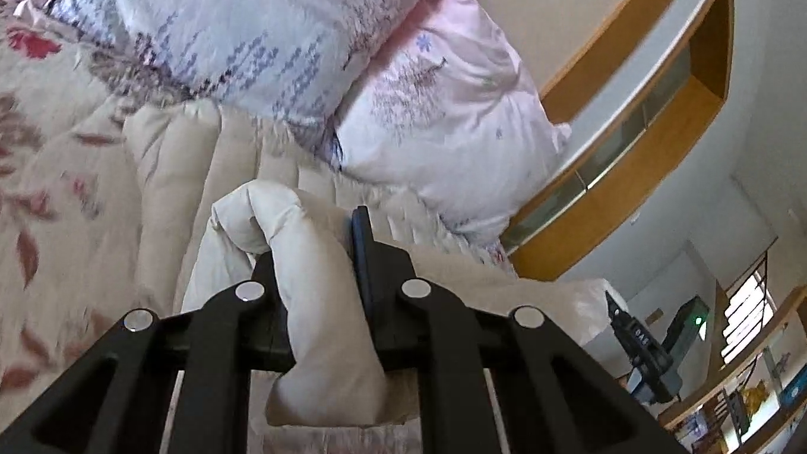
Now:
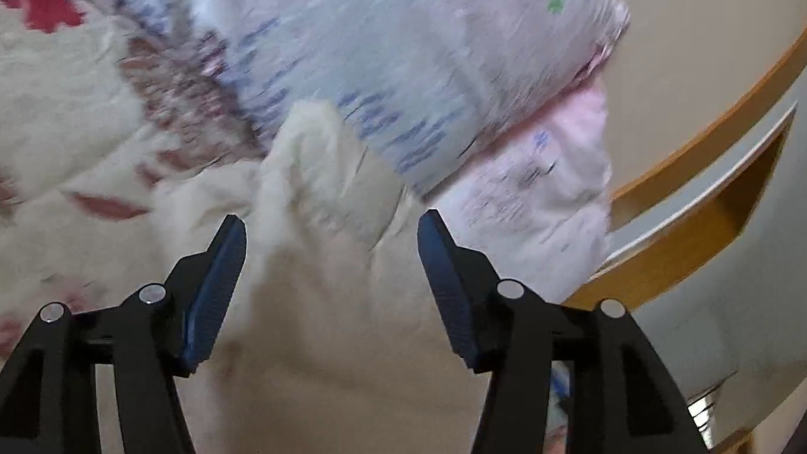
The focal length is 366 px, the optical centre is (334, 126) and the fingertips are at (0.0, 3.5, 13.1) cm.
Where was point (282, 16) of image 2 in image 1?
[179, 8]
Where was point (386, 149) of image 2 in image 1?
[281, 76]
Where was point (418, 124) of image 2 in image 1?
[295, 51]
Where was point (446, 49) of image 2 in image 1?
out of view
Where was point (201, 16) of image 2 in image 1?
[131, 25]
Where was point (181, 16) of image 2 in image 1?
[119, 30]
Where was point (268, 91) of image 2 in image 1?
[184, 59]
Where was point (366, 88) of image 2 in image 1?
[247, 38]
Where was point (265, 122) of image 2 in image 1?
[189, 82]
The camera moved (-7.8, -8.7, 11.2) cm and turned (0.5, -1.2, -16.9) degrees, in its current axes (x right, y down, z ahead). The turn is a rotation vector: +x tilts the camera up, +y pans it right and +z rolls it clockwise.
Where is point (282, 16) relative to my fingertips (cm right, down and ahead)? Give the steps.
Match in image 1: (179, 8)
Lens distortion: too large to triangulate
Depth ~ 23.6 cm
Right of the camera ~ -3.4 cm
Down from the camera ~ -7.4 cm
From the fingertips = (right, down, depth) - fingertips = (-3.4, -7.4, 23.6) - (0.0, 3.5, 13.1) = (-3.4, -10.9, 10.5) cm
Would the fingertips close on that exact spot? no
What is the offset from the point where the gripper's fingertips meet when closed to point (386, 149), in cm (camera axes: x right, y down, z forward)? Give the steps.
Match in image 1: (281, 76)
Lens distortion: small
With the camera's turn undone = (281, 76) rotated by (-0.5, 1.2, 16.9) degrees = (305, 67)
Disparity in y = 67 - 149 = -82 px
Pixels from centre = 67 - 126 = -59 px
Depth = (focal length * move down - pixels from centre * move ahead) / disparity = (366 * (-8.7) - (-59) * 11.2) / (-82) = (-3184.2 - (-660.8)) / (-82) = -2523.4 / (-82) = 30.8 cm
Right of the camera = (x - centre x) * depth / focal length = (386 - 334) * 30.8 / 366 = 4.4 cm
Down from the camera = (y - centre y) * depth / focal length = (149 - 126) * 30.8 / 366 = 1.9 cm
From the fingertips = (right, down, depth) - fingertips = (4.4, 1.9, 30.8) - (0.0, 3.5, 13.1) = (4.4, -1.6, 17.7) cm
Would the fingertips close on that exact spot? no
